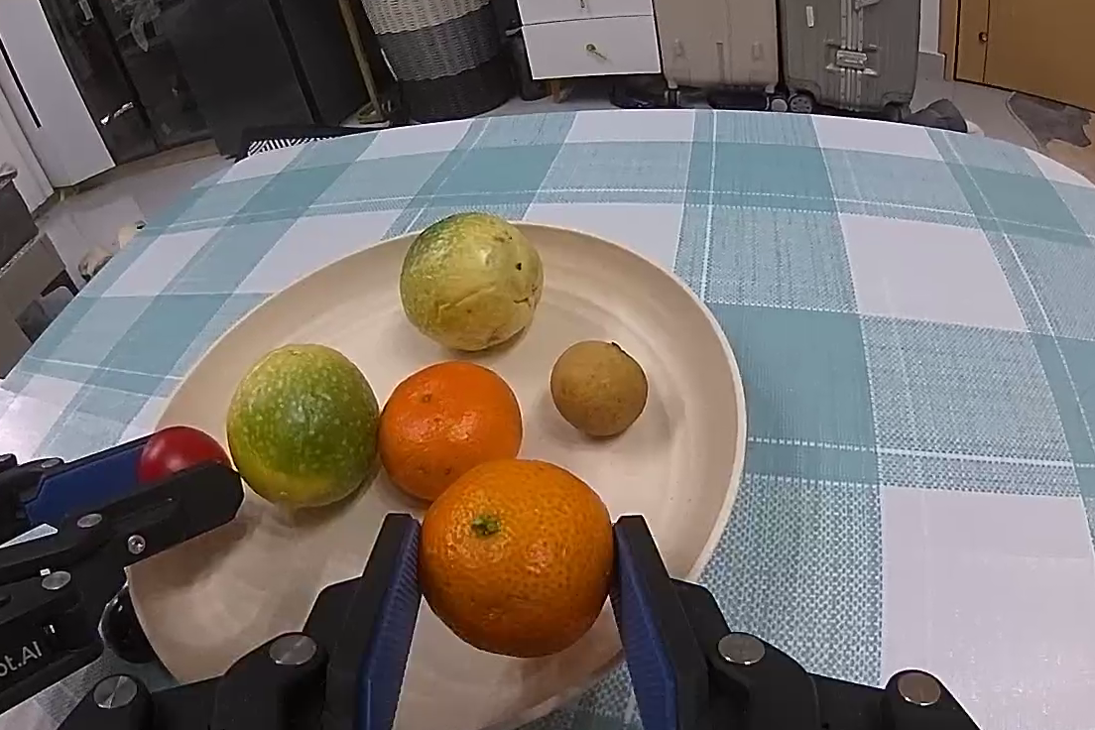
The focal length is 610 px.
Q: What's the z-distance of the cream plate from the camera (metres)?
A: 0.171 meters.
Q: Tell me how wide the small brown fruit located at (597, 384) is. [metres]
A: 0.028 meters.
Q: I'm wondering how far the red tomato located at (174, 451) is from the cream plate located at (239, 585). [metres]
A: 0.047 meters.
